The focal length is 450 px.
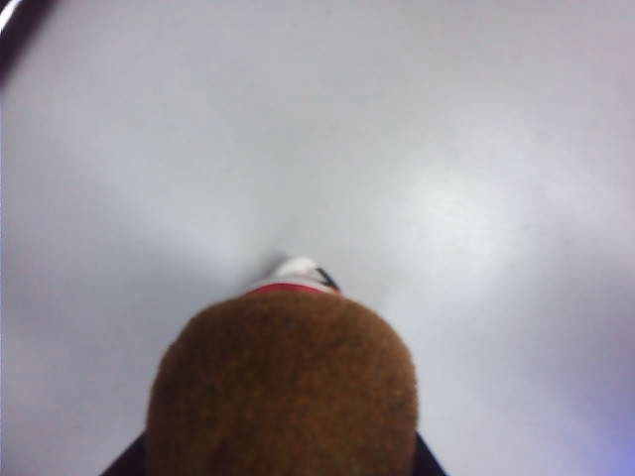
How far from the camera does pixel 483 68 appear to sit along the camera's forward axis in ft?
0.590

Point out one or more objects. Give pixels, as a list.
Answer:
- kiwi (283, 392)
- doll (299, 279)

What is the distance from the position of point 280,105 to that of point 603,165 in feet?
0.431

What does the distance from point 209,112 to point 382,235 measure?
0.083 m

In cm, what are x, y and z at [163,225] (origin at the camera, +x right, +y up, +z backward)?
(-6.3, 0.5, -17.5)

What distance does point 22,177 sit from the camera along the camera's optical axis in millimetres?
173

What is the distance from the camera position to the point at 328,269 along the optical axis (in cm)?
17.7

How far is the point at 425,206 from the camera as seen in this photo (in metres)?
0.179

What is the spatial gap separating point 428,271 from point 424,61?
83mm

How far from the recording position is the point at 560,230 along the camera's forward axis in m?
0.181

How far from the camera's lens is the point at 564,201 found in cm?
18.1

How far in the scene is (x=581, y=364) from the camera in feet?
0.593

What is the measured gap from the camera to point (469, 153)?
0.589 feet

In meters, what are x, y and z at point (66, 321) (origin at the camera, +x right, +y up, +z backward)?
(-0.099, -0.032, -0.173)

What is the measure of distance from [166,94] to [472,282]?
5.53 inches
